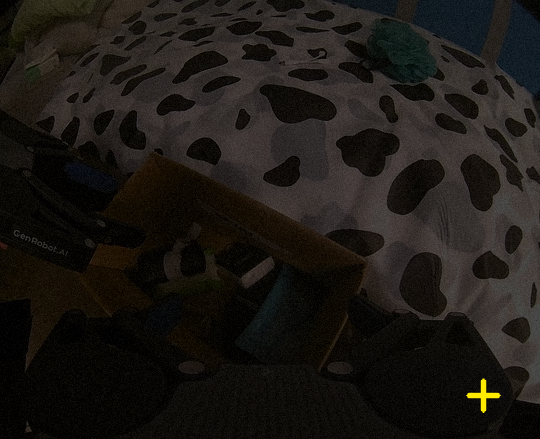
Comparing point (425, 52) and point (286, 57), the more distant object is point (286, 57).
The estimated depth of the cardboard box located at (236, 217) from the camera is 26.2 cm.
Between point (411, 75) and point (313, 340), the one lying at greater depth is point (411, 75).
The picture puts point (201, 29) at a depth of 42.1 cm.
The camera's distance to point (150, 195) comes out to 28.7 cm.
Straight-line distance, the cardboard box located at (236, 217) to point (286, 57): 30.6 cm.
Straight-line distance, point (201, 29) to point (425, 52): 46.6 cm.
